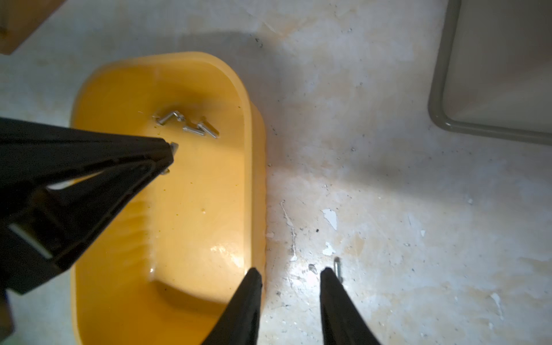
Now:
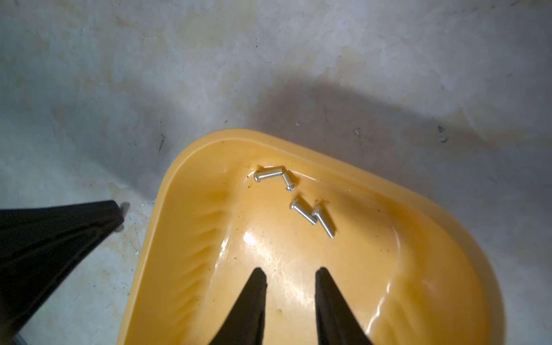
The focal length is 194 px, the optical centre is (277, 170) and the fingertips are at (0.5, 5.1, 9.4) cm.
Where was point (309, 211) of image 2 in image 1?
[194, 126]
